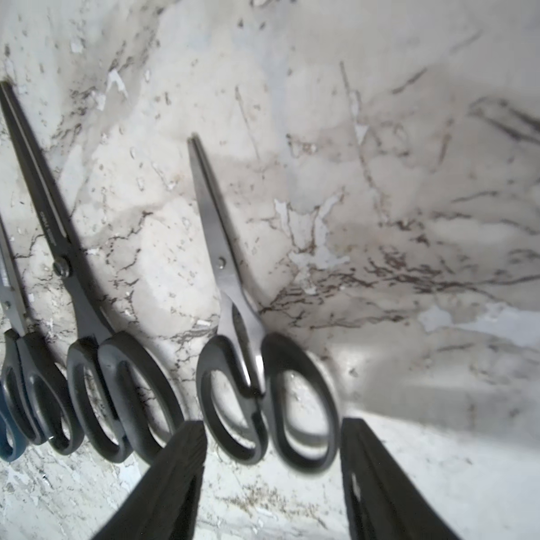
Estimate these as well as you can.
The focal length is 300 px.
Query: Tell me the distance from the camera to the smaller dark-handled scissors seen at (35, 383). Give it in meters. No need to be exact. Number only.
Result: 0.17
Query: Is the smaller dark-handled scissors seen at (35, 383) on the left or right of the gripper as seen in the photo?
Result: left
